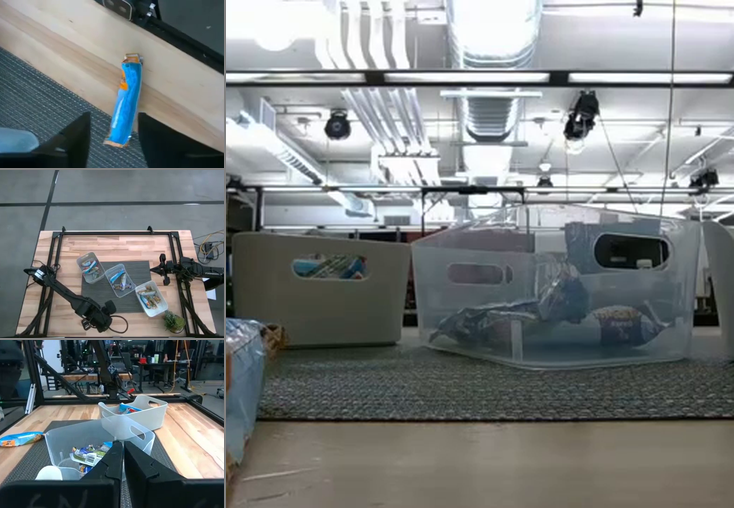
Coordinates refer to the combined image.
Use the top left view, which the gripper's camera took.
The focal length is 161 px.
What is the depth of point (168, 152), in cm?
6.6
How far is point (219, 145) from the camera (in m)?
0.212
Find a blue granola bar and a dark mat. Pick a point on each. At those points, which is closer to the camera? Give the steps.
Blue granola bar: at (127, 101), depth ≈ 20.9 cm
Dark mat: at (29, 94), depth ≈ 25.7 cm
Depths: 20.9 < 25.7
Closer: blue granola bar
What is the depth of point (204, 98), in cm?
21.2
